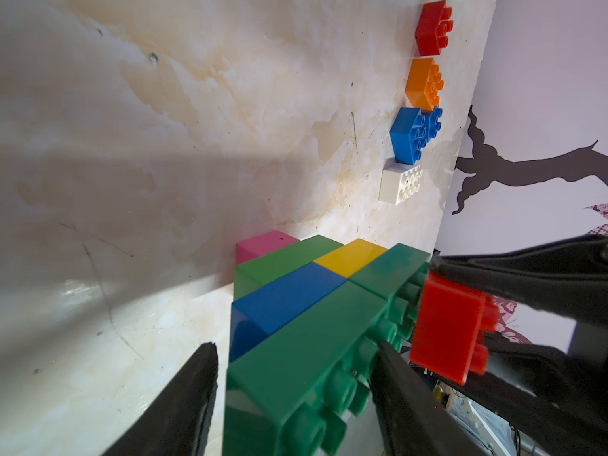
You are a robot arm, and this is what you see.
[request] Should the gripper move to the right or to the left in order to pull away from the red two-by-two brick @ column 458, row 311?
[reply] left
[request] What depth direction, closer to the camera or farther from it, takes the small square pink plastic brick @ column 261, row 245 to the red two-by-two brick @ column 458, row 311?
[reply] closer
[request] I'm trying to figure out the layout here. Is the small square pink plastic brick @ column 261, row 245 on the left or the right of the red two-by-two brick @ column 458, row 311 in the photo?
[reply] left
